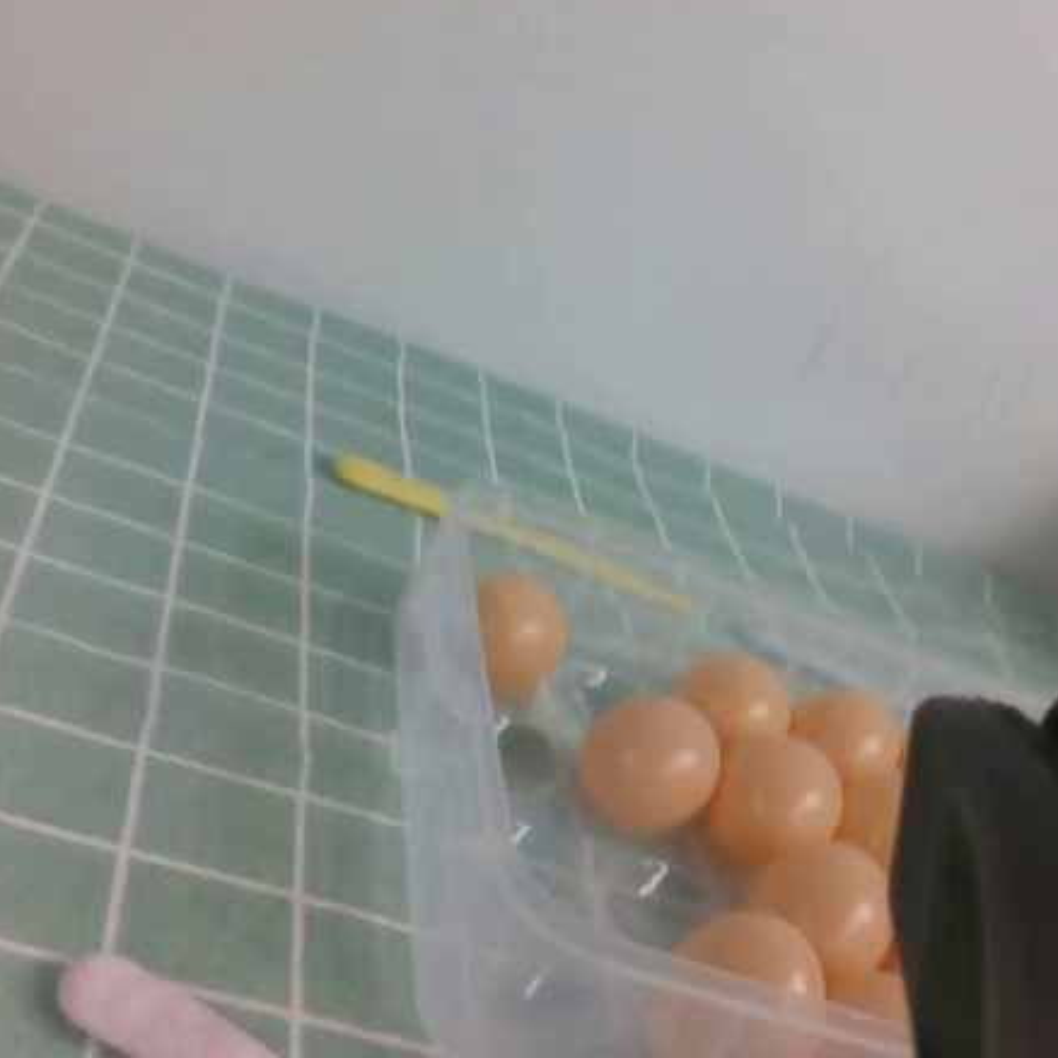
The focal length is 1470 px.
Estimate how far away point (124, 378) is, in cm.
66.3
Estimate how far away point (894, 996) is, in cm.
43.6
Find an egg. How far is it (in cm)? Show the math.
Pixel: (653, 754)
Edge pixels: (578, 764), (718, 764)
Apparent size = 718 − 578 = 140 px
Real size ≈ 4.6 cm
Depth = focal length × real size / apparent size = 1470 × 4.6 / 140 = 48.3 cm
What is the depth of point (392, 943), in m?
0.433
